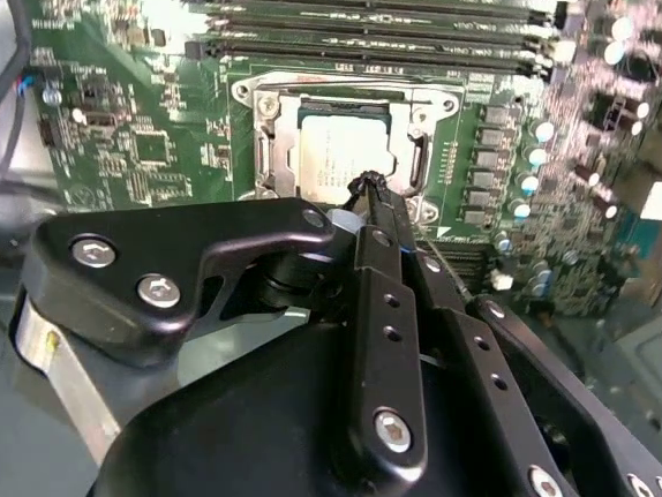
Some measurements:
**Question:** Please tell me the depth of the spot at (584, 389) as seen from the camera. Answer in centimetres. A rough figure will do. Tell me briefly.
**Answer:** The depth is 10 cm.

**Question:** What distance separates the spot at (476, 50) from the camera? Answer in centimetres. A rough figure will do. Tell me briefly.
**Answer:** Roughly 19 cm.

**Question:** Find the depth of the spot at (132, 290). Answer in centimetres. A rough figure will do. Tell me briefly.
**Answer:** 7 cm from the camera.

